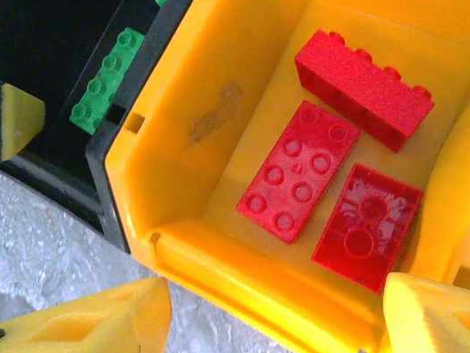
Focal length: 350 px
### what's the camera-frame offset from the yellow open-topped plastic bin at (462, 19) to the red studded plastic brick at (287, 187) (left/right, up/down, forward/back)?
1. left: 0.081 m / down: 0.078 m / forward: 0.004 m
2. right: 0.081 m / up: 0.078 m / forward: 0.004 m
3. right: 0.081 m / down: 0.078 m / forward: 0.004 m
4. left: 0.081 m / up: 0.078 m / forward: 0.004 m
1.

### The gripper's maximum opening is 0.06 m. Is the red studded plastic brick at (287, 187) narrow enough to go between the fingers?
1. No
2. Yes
2.

